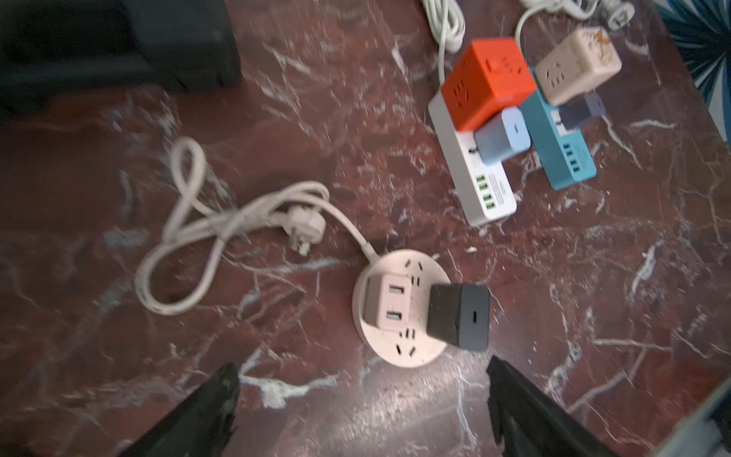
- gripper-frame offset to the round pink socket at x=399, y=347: Right: 3 centimetres; down: 11 centimetres; forward: 10 centimetres
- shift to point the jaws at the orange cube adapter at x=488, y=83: Right: 12 centimetres; up: 9 centimetres
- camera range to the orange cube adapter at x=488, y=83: 24 centimetres
